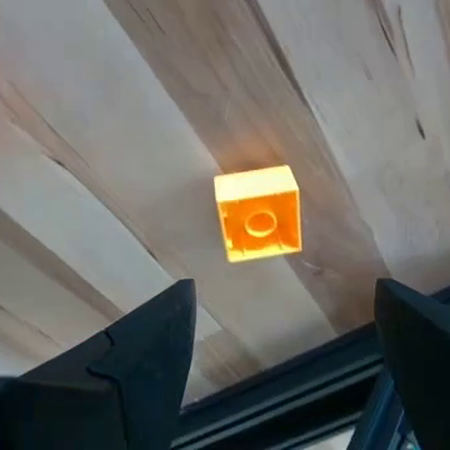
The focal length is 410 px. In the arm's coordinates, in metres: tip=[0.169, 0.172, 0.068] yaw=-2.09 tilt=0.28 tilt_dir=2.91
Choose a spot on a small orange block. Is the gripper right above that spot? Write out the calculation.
Small orange block: at (256, 193)
Going straight down, the gripper lands at: (266, 181)
Error right in the image ≈ -0.004 m
Error up in the image ≈ -0.002 m
Image right, in the arm's axes = (cos(yaw), sin(yaw)) = (cos(-2.09), sin(-2.09)) = (-0.496, -0.868)
Image up, in the arm's axes = (-sin(yaw), cos(yaw)) = (0.868, -0.496)
Move = error right × image right + error up × image up = -0.004 × (-0.496, -0.868) + (-0.002) × (0.868, -0.496) = (0.000, 0.004) m
Target = tip + move = (0.169, 0.172) + (0.000, 0.004) = (0.169, 0.176) m
Length of the move = √(0.000² + 0.004²) = 0.004 m
Lined up (within 0.02 m)? 0.004 < 0.02, so yes
